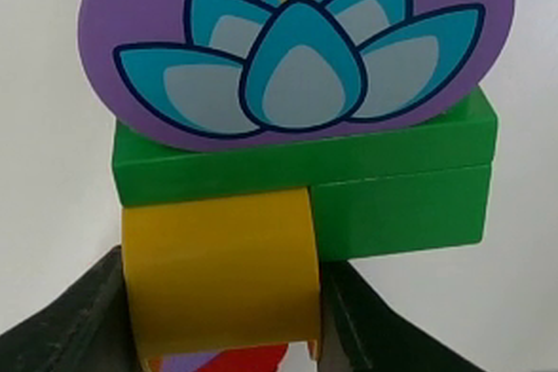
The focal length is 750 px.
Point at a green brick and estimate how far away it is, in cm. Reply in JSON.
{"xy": [154, 171], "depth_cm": 12.3}
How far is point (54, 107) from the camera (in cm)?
31.6
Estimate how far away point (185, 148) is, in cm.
12.1
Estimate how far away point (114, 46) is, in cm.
10.6
